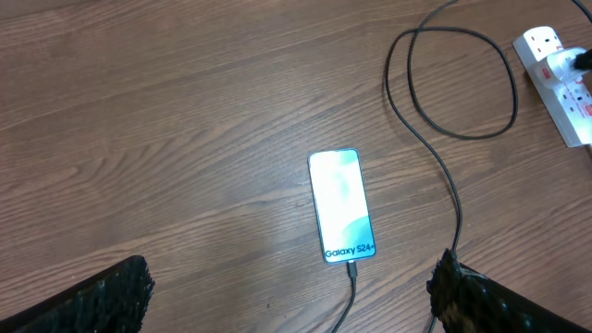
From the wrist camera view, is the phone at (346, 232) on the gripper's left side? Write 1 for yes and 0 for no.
0
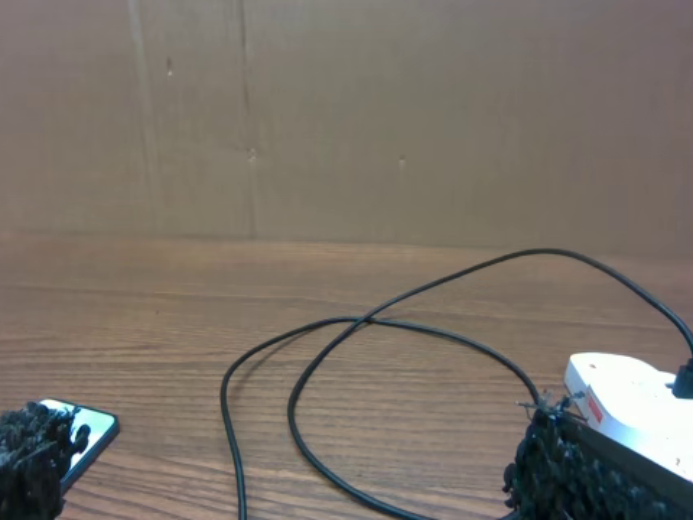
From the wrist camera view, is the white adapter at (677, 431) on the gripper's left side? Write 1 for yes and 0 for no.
0
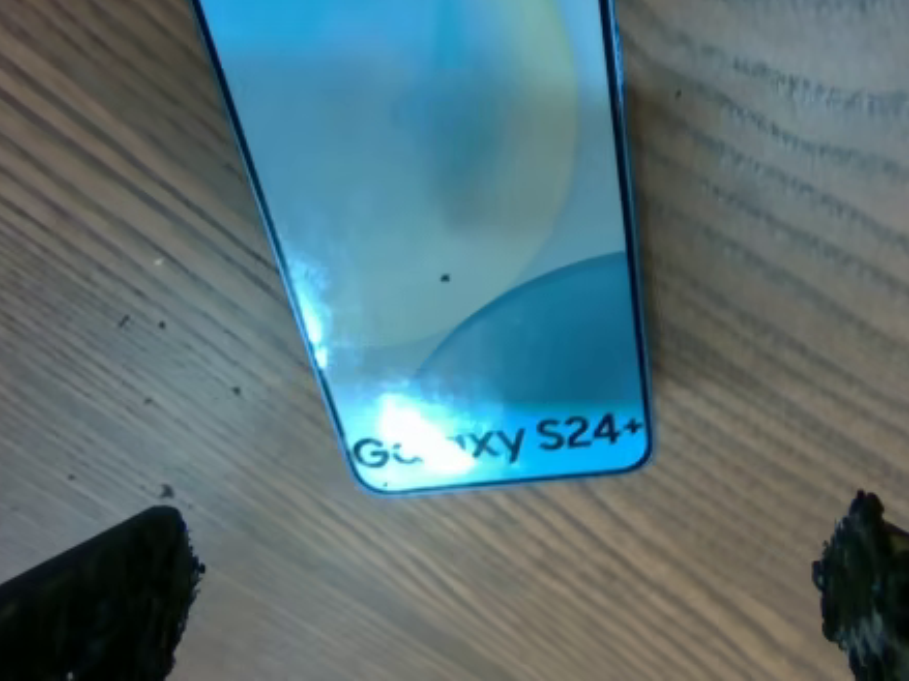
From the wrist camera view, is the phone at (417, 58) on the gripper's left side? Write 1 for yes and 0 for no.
1
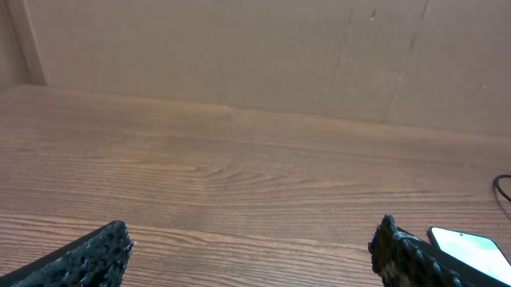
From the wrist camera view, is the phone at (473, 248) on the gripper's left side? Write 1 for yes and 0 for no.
0
